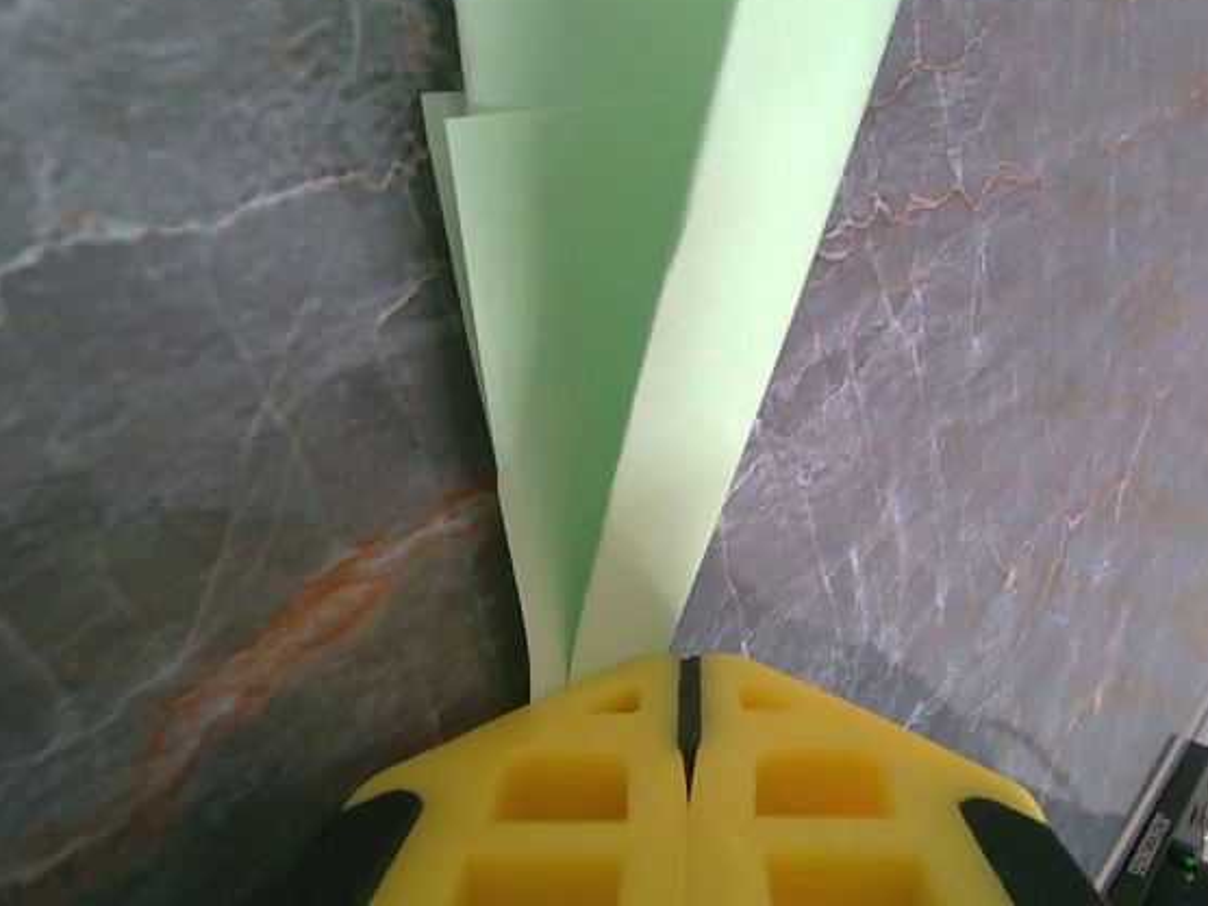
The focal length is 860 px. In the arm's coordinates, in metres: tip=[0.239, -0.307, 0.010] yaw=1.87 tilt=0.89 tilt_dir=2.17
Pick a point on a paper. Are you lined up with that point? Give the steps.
Paper: at (674, 27)
Where the gripper would land if it went straight down: (654, 687)
Error right in the image ≈ -0.011 m (measured in the arm's xy plane; from this camera angle, the point appears right of the landing spot)
Error up in the image ≈ 0.067 m
Image right, in the arm's axes = (cos(yaw), sin(yaw)) = (cos(1.87), sin(1.87)) = (-0.295, 0.956)
Image up, in the arm's axes = (-sin(yaw), cos(yaw)) = (-0.956, -0.295)
Move = error right × image right + error up × image up = -0.011 × (-0.295, 0.956) + 0.067 × (-0.956, -0.295) = (-0.061, -0.030) m
New position = tip + move = (0.239, -0.307) + (-0.061, -0.030) = (0.178, -0.337) m
Length of the move = √((-0.061)² + (-0.030)²) = 0.068 m
Lined up (within 0.02 m)? 0.068 ≥ 0.02, so no
